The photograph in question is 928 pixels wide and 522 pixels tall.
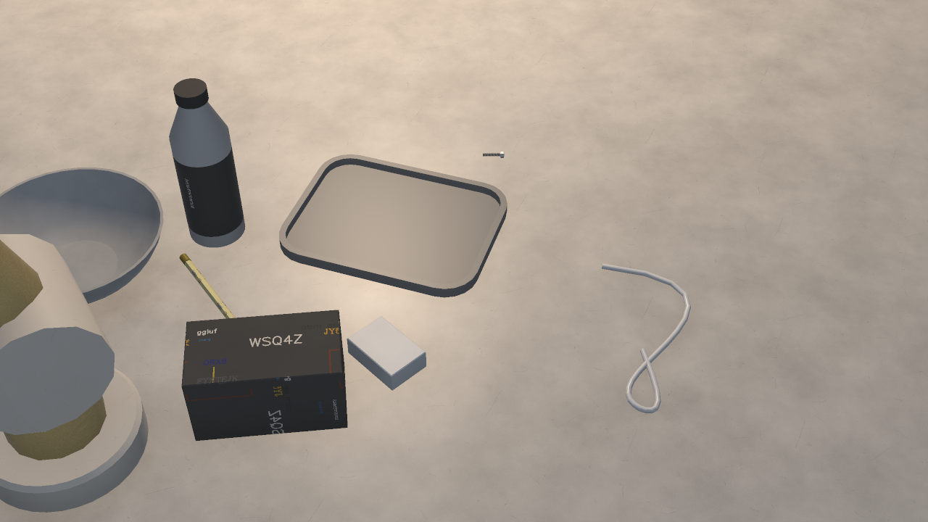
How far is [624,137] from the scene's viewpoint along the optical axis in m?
1.29

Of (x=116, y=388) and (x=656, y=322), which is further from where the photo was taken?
(x=656, y=322)

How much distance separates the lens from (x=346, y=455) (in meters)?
0.97

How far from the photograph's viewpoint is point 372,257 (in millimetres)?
1142

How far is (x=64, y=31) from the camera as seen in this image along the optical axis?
4.684 feet

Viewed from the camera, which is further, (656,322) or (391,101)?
(391,101)

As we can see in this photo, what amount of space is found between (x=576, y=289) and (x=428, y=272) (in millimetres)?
145

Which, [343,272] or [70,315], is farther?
[343,272]

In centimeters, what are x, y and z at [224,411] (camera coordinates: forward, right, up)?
(96.1, -20.0, -12.6)

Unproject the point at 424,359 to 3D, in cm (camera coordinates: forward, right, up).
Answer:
(103.6, -3.6, -8.9)

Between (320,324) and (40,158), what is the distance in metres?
0.47

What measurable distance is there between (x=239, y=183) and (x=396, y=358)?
1.045 ft

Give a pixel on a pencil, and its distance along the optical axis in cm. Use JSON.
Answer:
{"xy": [206, 286], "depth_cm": 110.6}

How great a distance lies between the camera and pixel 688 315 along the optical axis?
1.09m

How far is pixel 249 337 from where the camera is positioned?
970 mm

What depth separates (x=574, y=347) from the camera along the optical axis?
1063 millimetres

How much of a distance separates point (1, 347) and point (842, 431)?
2.252 ft

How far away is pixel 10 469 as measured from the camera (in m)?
0.92
